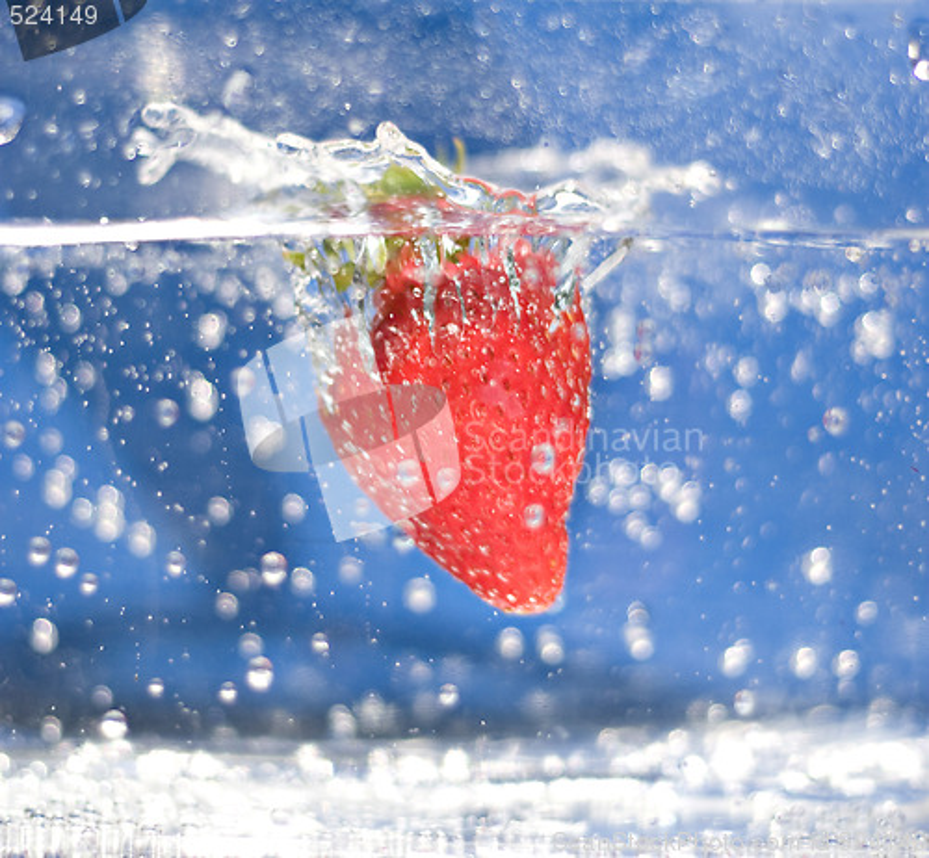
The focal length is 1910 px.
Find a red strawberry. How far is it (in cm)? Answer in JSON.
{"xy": [495, 411], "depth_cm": 21.1}
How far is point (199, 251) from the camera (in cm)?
20.6
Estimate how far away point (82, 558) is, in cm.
21.6
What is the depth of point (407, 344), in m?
0.212
